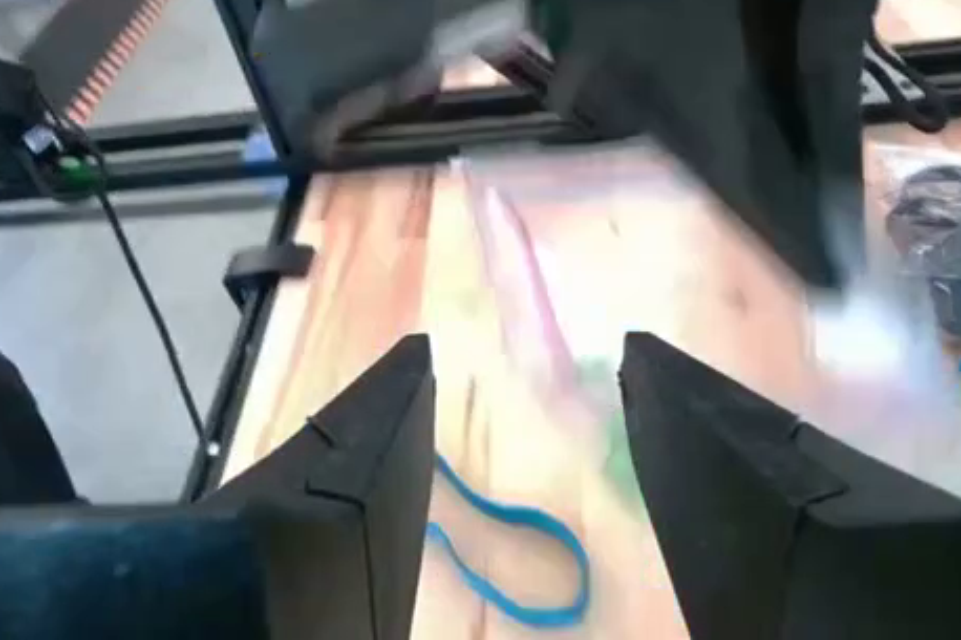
Input: What distance separates the blue strip near column 529, row 517 from the camera? A rough figure will do.
Output: ~31 cm
Input: Teleop check: in the wrist view, should I jog up or down to line up with the blue strip near column 529, row 517, and how far? A rough figure will do.
Output: down 17 cm
